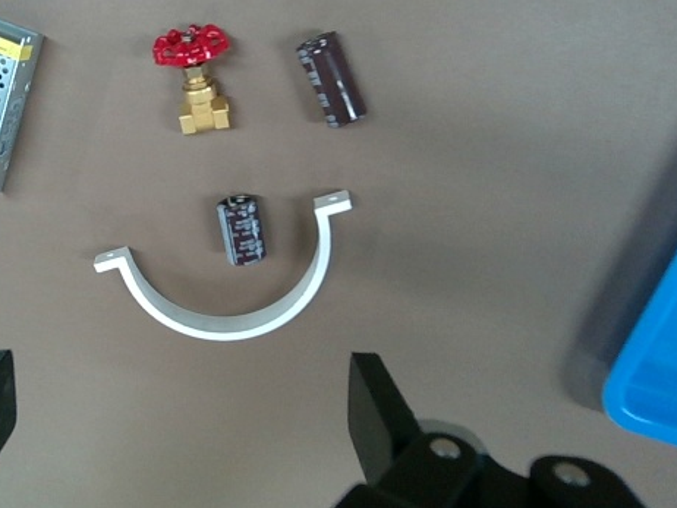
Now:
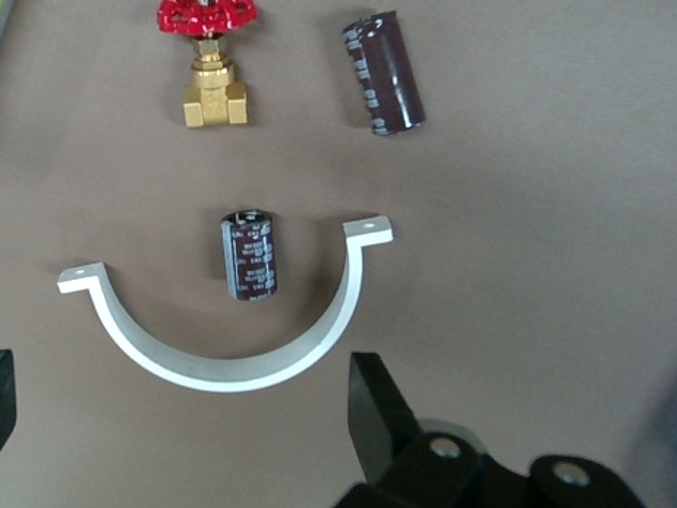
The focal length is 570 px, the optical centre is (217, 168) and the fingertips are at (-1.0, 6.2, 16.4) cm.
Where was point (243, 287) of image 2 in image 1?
[238, 255]
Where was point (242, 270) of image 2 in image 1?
[236, 241]
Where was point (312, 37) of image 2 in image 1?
[275, 55]
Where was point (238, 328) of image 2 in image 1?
[238, 289]
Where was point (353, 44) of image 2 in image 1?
[305, 60]
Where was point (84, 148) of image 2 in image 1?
[104, 157]
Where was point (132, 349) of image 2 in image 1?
[157, 312]
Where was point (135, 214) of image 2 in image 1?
[149, 205]
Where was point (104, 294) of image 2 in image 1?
[131, 271]
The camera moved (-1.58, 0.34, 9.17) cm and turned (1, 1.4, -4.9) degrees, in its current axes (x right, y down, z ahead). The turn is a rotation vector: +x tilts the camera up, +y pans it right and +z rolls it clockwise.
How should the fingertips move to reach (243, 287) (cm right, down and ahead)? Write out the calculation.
In image 1: (238, 255)
Lens distortion: small
With the camera's turn undone = (238, 255) rotated by (-1, -1.4, 4.9) degrees = (216, 266)
Shift in x = 216 − 243 = -27 px
Pixels from centre = 216 − 217 = -1 px
Depth = (focal length × move right − pixels from centre × move ahead) / shift = (570 × (-1.58) − (-1) × 9.17) / (-27) = (-900.6 − (-9.17)) / (-27) = -891.43 / (-27) = 33.0 cm
Right of the camera = (x − centre x) × depth / focal length = (243 − 217) × 33.0 / 570 = 1.5 cm
Down from the camera = (y − centre y) × depth / focal length = (287 − 168) × 33.0 / 570 = 6.9 cm
Offset = (right, down, depth) − fingertips = (1.5, 6.9, 33.0) − (-1.0, 6.2, 16.4) = (2.5, 0.7, 16.6) cm
Is that point where the fingertips would close? no
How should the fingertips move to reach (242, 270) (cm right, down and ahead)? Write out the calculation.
In image 1: (236, 241)
Lens distortion: small
With the camera's turn undone = (236, 241) rotated by (-1, -1.4, 4.9) degrees = (215, 252)
Shift in x = 215 − 242 = -27 px
Pixels from centre = 215 − 217 = -2 px
Depth = (focal length × move right − pixels from centre × move ahead) / shift = (570 × (-1.58) − (-2) × 9.17) / (-27) = (-900.6 − (-18.34)) / (-27) = -882.26 / (-27) = 32.7 cm
Right of the camera = (x − centre x) × depth / focal length = (242 − 217) × 32.7 / 570 = 1.4 cm
Down from the camera = (y − centre y) × depth / focal length = (270 − 168) × 32.7 / 570 = 5.9 cm
Offset = (right, down, depth) − fingertips = (1.4, 5.9, 32.7) − (-1.0, 6.2, 16.4) = (2.4, -0.3, 16.3) cm
Is that point where the fingertips would close? no
